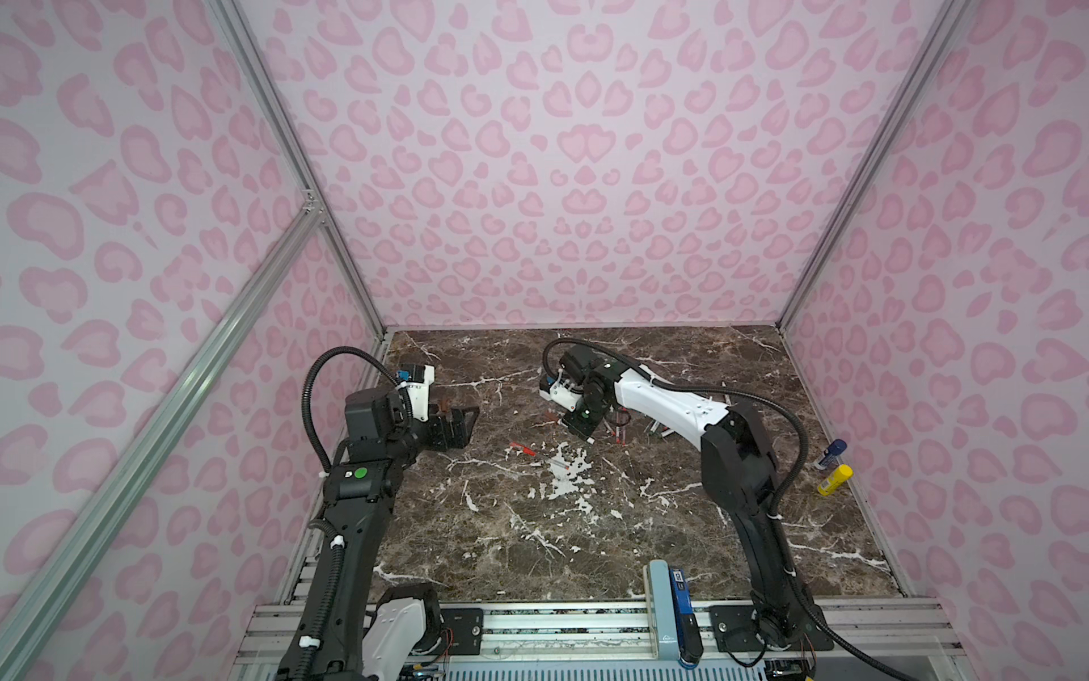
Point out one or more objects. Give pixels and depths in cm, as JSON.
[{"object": "aluminium front rail", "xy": [513, 630], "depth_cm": 76.0}, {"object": "blue device on rail", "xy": [684, 618], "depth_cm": 72.6}, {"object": "red pen lying alone", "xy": [514, 444], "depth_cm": 98.7}]
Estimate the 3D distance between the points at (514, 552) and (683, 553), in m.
0.333
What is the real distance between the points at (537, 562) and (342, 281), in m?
0.836
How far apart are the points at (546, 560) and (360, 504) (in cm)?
44.3
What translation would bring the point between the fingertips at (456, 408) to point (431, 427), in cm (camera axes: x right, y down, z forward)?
-1.7, 1.9, -10.0
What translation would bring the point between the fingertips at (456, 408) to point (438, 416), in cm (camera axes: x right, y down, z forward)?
-0.1, 0.1, -11.2
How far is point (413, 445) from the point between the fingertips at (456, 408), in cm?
14.4
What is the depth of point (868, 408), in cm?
95.7
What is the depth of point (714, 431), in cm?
55.5
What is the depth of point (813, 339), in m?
1.151
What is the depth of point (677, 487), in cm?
92.2
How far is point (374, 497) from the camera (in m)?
0.515
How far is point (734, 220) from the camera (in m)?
1.018
